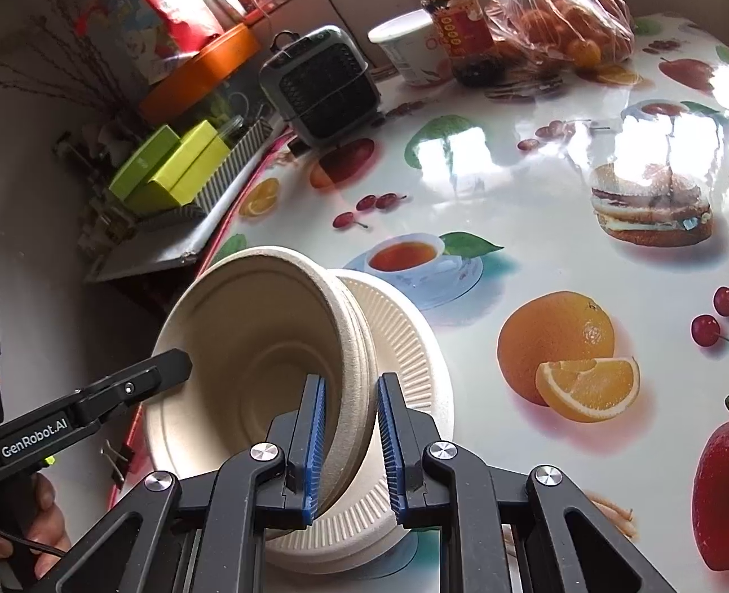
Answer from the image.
For this image, determine the depth of the plate at x=404, y=346. In centimetres, please. Digits only. Answer: 17.6
How far is the spot at x=562, y=497 from where the picture was taken, in centimetres? Digits only. Answer: 5.9
What's the range from the camera to the spot at x=193, y=447, in centimetres? Digits only. Answer: 15.2
Depth estimate for the spot at x=373, y=49, please. In centimetres, please. Digits only. Answer: 55.2
what's the real distance the plate at x=404, y=346 to the spot at x=247, y=489
In centimetres, please. Digits only. Answer: 12.2
